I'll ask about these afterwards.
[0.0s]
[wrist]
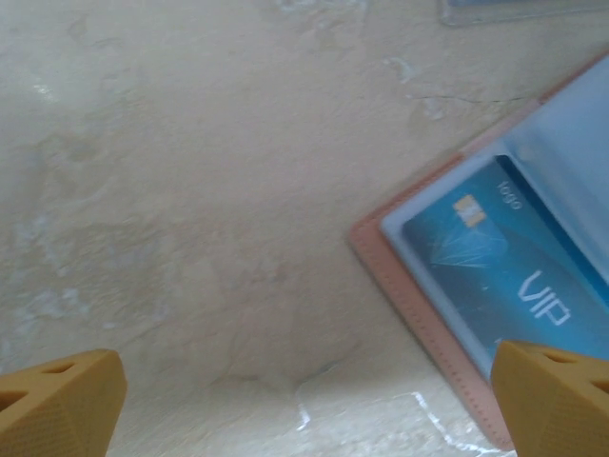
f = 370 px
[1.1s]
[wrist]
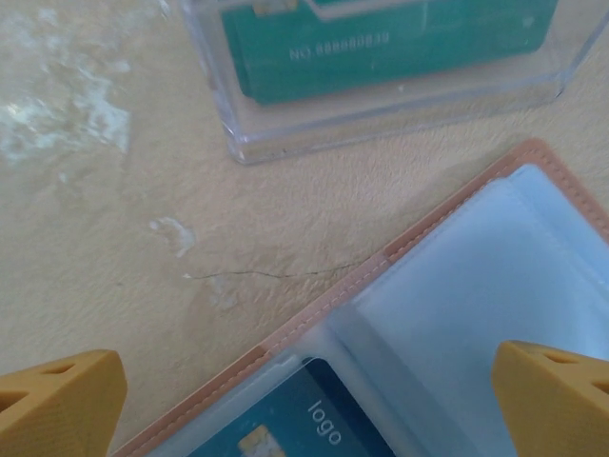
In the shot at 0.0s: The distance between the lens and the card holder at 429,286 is 0.145 metres.
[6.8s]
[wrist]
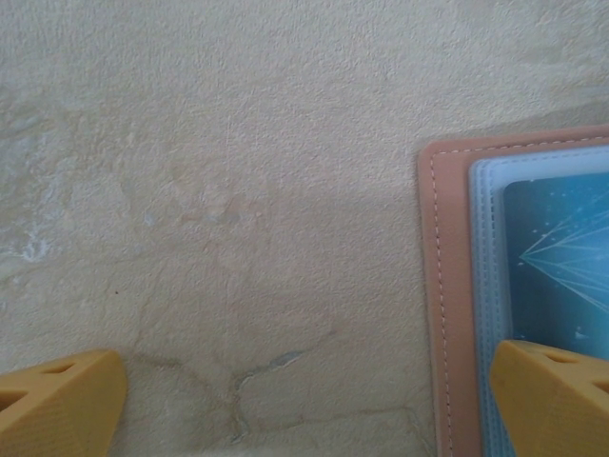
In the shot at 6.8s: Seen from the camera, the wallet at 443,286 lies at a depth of 0.098 metres.
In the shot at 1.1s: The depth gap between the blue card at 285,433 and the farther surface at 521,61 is 0.020 metres.
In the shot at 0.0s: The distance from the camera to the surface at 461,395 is 0.145 metres.
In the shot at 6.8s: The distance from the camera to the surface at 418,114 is 0.098 metres.
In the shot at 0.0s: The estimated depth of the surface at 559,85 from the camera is 0.162 metres.
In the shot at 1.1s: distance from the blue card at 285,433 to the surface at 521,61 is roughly 0.132 metres
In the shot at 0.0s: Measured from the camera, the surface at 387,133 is 0.159 metres away.
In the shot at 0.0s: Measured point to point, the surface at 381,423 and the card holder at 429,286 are 0.057 metres apart.
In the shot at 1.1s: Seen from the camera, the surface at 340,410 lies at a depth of 0.098 metres.
